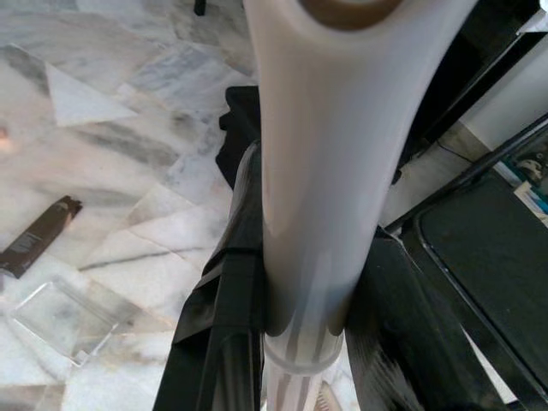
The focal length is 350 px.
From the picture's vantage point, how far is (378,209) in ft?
0.203

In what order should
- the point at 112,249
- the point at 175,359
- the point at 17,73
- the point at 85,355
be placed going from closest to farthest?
1. the point at 175,359
2. the point at 85,355
3. the point at 112,249
4. the point at 17,73

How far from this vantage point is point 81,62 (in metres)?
1.055

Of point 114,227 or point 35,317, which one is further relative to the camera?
point 114,227

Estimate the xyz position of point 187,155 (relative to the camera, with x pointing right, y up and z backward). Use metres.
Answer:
(-0.256, 0.144, -1.002)

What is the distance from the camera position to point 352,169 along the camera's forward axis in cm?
5.8

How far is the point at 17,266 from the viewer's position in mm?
696

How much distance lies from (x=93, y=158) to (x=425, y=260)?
81.7 centimetres

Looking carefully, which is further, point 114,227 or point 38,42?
point 38,42

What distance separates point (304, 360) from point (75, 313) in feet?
2.501

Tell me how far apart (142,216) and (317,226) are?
87.4cm

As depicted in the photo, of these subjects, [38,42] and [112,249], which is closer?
[112,249]

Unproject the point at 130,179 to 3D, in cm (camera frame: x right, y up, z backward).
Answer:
(-38.0, 6.8, -90.5)

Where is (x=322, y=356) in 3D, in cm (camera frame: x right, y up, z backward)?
(1.2, -3.9, -8.9)

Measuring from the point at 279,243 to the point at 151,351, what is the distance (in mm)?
759

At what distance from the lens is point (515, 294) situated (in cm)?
59.0

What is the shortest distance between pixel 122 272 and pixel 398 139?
2.700 feet

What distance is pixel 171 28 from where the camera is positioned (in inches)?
50.65

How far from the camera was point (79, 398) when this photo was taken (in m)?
0.636

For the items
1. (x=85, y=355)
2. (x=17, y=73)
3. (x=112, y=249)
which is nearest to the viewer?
(x=85, y=355)

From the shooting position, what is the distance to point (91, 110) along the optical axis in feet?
3.200

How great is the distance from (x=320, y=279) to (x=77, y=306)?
79.3 cm

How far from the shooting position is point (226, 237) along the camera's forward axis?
0.085 metres
